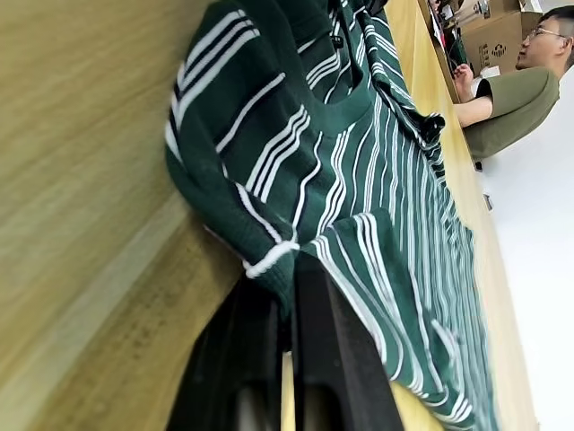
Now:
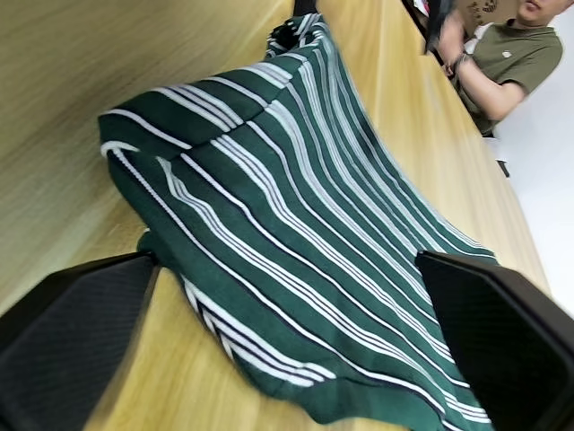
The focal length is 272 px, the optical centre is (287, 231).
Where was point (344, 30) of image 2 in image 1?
hidden
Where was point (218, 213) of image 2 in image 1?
moved
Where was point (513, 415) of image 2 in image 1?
on the gripper
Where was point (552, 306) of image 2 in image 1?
on the gripper
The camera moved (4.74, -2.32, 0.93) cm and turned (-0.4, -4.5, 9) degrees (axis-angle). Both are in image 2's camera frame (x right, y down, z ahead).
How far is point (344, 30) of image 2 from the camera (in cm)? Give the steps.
In image 1: hidden, so can't triangulate
Depth by eye ≈ 34.1 cm
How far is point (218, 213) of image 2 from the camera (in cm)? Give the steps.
In image 1: it moved, so can't triangulate
Depth by eye ≈ 12.6 cm
